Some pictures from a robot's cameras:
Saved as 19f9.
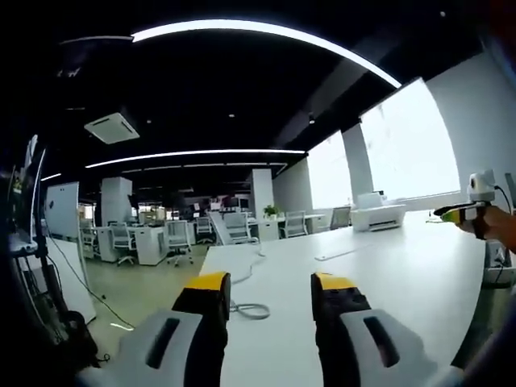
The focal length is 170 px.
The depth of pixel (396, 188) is 2.3 m.
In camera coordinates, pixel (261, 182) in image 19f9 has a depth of 5.9 m.
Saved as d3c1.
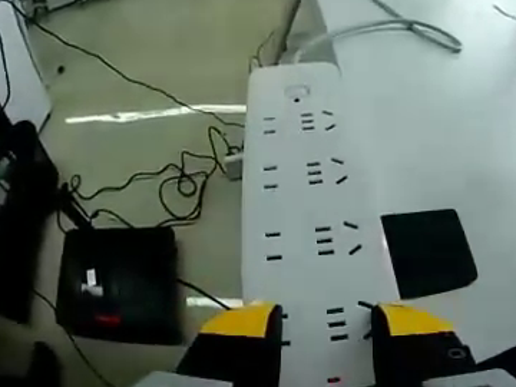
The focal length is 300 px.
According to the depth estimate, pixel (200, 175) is 1.1 m from the camera.
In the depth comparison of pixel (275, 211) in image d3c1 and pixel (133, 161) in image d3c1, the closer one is pixel (275, 211) in image d3c1.
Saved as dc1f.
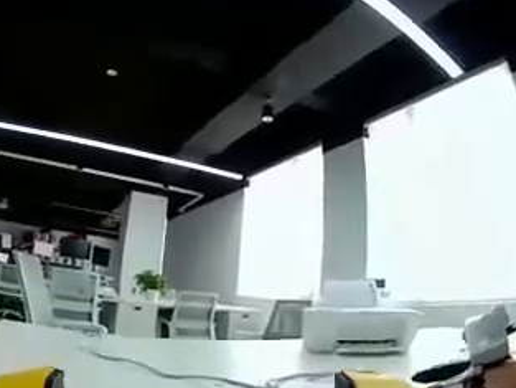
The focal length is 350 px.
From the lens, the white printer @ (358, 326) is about 1.1 m away.
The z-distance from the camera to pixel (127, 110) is 3.6 m.
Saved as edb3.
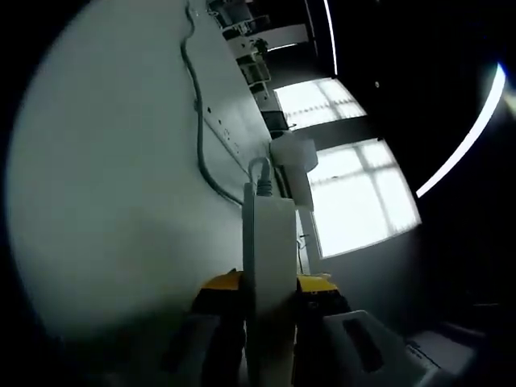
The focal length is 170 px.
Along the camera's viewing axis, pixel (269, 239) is 0.1 m out.
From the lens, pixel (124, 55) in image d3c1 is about 1.7 m away.
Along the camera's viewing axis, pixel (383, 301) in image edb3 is 1.7 m out.
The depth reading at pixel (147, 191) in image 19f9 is 4.6 m.
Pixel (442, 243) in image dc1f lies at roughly 2.6 m from the camera.
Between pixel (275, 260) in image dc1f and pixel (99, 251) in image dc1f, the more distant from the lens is pixel (99, 251) in image dc1f.
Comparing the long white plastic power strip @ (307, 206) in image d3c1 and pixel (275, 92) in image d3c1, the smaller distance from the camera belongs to the long white plastic power strip @ (307, 206) in image d3c1.
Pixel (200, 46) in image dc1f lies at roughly 2.7 m from the camera.
